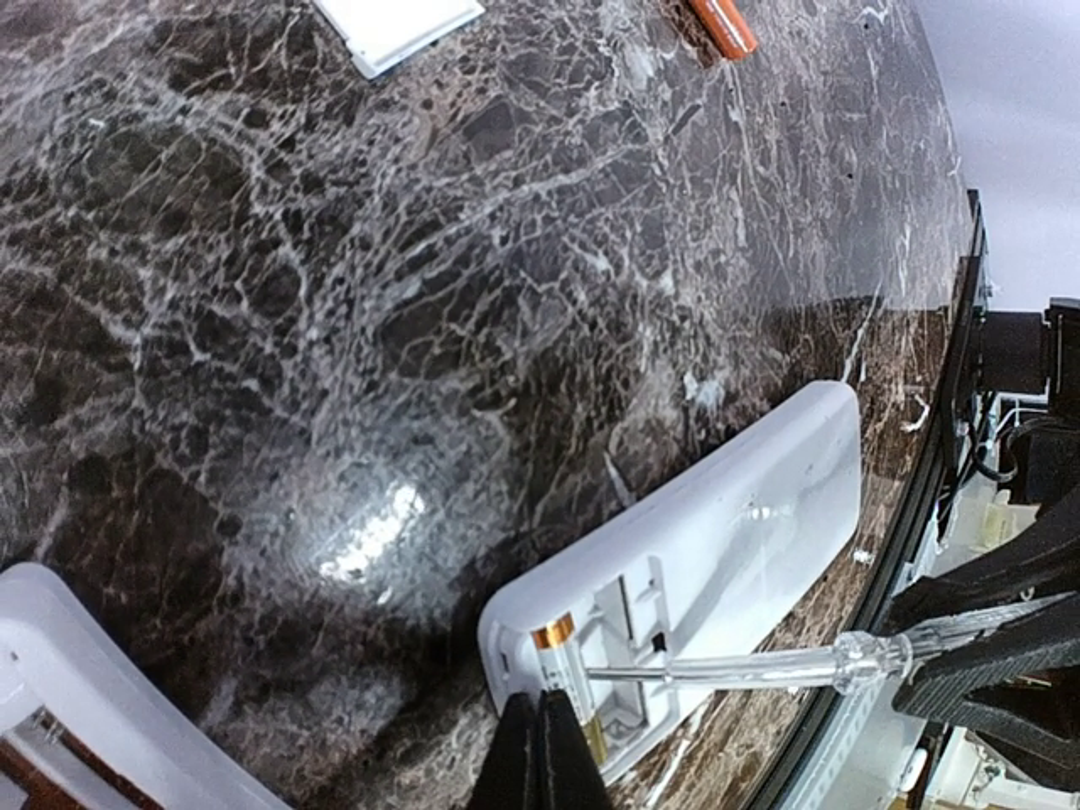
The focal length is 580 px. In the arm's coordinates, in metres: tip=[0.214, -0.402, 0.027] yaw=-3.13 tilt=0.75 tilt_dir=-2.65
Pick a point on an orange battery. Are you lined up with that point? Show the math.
Orange battery: at (733, 41)
Going straight down, the gripper lands at: (494, 683)
Gap right in the picture: about 0.075 m
Gap up in the picture: about 0.146 m
Picture right, in the arm's axes = (cos(yaw), sin(yaw)) = (cos(-3.13), sin(-3.13)) = (-1.000, -0.012)
Picture up, in the arm's axes = (-sin(yaw), cos(yaw)) = (0.012, -1.000)
Move = gap right * picture right + gap up * picture up = 0.075 * (-1.000, -0.012) + 0.146 * (0.012, -1.000) = (-0.073, -0.147) m
Target = tip + move = (0.214, -0.402) + (-0.073, -0.147) = (0.141, -0.549) m
Length of the move = sqrt((-0.073)^2 + (-0.147)^2) = 0.164 m
Lined up (within 0.02 m)? 0.164 >= 0.02, so no
